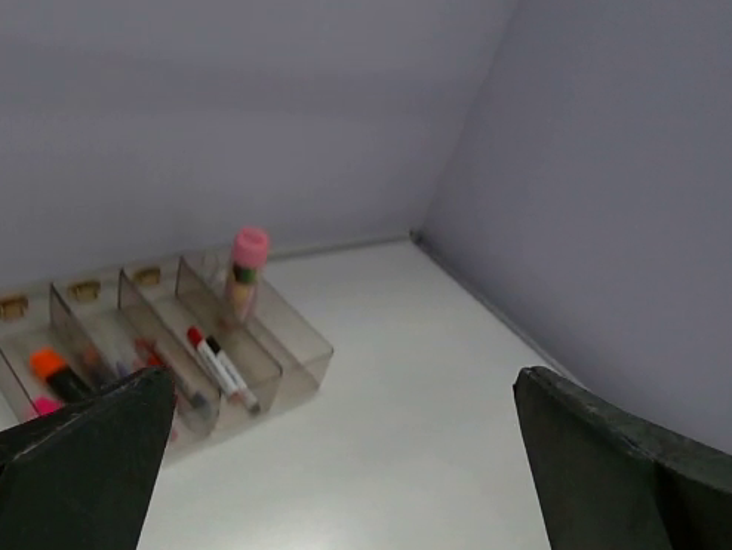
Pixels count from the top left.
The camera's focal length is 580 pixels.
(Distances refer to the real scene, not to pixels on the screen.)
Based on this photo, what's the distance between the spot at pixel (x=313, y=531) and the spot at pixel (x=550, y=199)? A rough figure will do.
Looks like 64 cm.
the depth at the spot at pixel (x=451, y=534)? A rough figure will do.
59 cm, roughly.
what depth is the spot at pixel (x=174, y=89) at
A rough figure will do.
It's roughly 68 cm from the lens.
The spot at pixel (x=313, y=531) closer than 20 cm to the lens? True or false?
false
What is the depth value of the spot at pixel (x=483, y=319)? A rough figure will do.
Maybe 96 cm.
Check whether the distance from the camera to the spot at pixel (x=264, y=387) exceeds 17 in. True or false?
true
